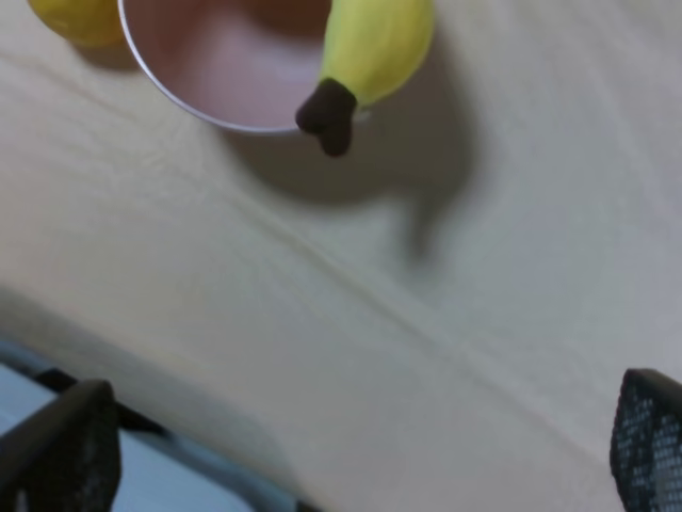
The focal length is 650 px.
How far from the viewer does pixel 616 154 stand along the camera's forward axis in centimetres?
38.0

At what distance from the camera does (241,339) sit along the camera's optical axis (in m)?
0.385

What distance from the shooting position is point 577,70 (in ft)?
1.260

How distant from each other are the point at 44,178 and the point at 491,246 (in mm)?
272

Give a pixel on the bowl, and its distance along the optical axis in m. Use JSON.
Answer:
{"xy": [214, 64], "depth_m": 0.382}

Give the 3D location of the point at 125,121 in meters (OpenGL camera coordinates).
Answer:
(-0.132, 0.082, -0.396)

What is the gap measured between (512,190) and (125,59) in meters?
0.246

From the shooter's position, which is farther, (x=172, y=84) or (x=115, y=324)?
(x=115, y=324)

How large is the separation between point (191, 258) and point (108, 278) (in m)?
0.052

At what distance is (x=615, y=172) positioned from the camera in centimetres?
38.0

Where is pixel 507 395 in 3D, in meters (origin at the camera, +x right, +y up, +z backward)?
(0.094, -0.079, -0.374)

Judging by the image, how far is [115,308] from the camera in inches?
15.37

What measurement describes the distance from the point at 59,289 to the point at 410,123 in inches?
9.17

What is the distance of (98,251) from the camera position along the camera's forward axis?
1.292 ft

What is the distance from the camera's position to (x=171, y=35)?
1.204ft

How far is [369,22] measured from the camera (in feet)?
0.915

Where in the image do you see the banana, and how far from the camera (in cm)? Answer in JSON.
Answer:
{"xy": [375, 44], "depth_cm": 28.0}
